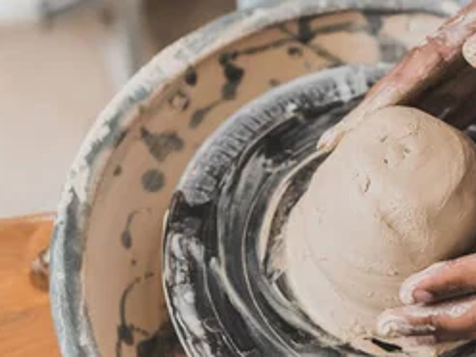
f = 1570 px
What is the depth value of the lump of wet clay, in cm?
Around 65.5 centimetres
